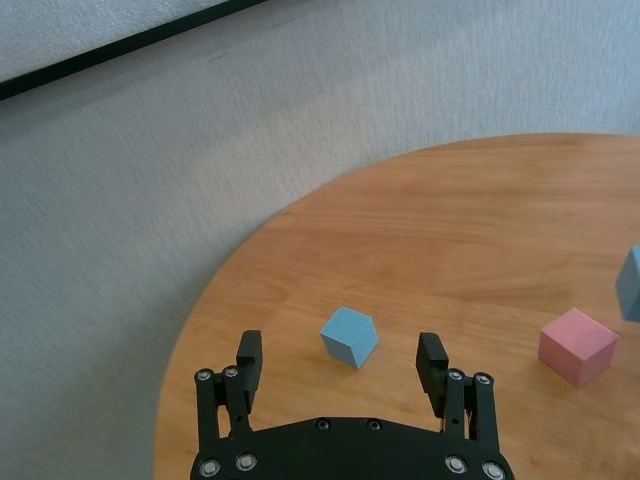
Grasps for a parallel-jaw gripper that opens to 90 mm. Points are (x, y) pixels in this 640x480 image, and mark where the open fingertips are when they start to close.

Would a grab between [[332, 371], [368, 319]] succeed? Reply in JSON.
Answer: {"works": true}

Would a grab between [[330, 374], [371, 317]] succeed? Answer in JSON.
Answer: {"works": true}

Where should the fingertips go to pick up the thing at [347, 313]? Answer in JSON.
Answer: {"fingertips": [[316, 328], [396, 358]]}

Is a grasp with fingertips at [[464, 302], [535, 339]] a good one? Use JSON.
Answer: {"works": false, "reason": "misses"}

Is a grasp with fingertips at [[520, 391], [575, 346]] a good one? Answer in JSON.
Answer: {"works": false, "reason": "finger_hits_object"}

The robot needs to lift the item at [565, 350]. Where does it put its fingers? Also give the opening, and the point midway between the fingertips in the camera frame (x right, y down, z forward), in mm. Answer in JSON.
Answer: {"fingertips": [[551, 313], [583, 406]], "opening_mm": 73, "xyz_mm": [167, 74, 260]}

